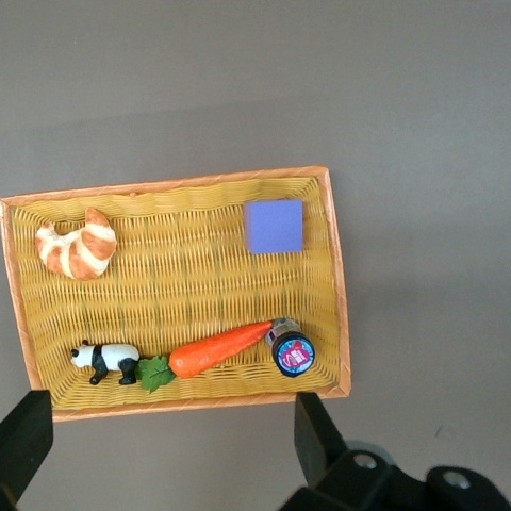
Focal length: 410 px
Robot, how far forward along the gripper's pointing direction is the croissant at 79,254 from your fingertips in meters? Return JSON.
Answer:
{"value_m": 0.344}
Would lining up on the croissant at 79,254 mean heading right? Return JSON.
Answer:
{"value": false}
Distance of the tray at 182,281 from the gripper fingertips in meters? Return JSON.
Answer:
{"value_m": 0.392}
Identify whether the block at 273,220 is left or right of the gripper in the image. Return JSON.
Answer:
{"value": "right"}
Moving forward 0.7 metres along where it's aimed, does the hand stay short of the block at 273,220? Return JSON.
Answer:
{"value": false}
